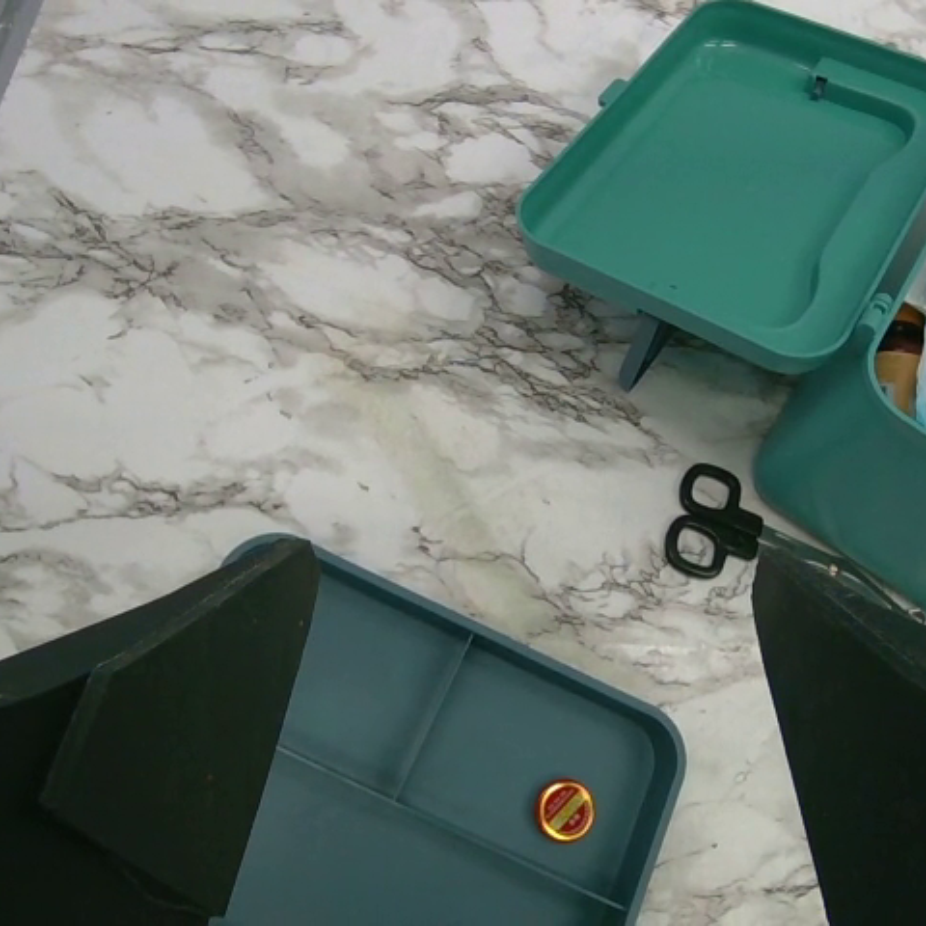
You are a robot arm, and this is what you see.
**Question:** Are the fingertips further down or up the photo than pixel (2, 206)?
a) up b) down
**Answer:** b)

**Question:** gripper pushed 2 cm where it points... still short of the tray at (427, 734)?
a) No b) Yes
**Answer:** b)

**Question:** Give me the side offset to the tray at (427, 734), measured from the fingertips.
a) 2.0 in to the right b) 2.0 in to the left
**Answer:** b)

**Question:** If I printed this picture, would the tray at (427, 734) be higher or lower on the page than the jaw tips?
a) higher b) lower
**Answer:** b)

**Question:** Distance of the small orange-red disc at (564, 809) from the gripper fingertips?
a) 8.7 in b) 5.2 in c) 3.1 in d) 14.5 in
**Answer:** a)

